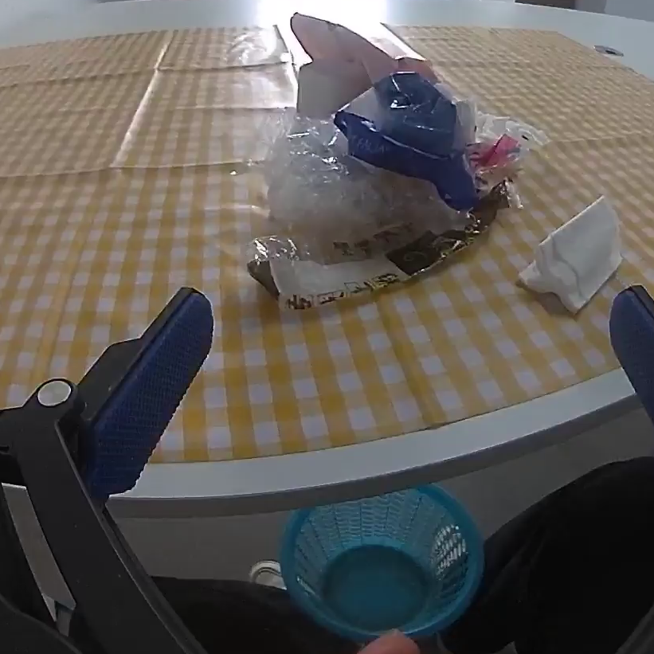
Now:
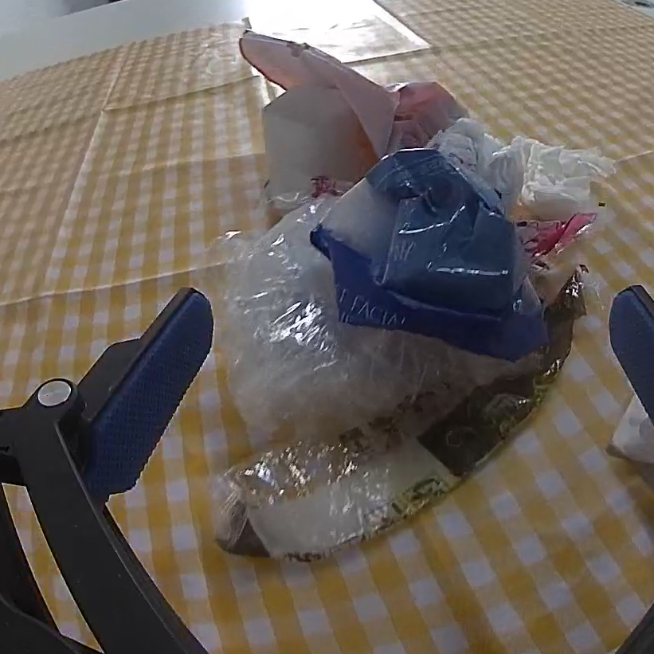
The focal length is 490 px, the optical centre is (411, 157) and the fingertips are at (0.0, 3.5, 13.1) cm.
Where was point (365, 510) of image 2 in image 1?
[345, 280]
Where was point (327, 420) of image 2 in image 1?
[328, 226]
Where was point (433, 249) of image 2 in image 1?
[409, 117]
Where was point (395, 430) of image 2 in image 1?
[369, 250]
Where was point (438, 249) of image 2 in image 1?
[411, 117]
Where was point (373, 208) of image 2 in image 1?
[376, 100]
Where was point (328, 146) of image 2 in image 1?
[346, 91]
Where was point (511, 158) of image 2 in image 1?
[467, 106]
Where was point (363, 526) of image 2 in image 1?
[343, 288]
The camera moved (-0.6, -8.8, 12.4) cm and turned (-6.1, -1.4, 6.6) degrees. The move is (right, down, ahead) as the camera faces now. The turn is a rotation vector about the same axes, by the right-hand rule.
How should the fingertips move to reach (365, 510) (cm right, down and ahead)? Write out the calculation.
Same point in image 1: (345, 280)
Lens distortion: too large to triangulate
Depth by eye ~ 14.8 cm
Right of the camera ~ -1.7 cm
Down from the camera ~ 13.2 cm
From the fingertips = (right, down, depth) - fingertips = (-1.7, 13.2, 14.8) - (0.0, 3.5, 13.1) = (-1.7, 9.7, 1.7) cm
Between the fingers? no
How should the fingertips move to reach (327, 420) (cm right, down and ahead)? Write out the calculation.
Same point in image 1: (328, 226)
Lens distortion: too large to triangulate
Depth by eye ~ 17.3 cm
Right of the camera ~ -3.4 cm
Down from the camera ~ 10.5 cm
From the fingertips = (right, down, depth) - fingertips = (-3.4, 10.5, 17.3) - (0.0, 3.5, 13.1) = (-3.4, 7.0, 4.2) cm
Between the fingers? no
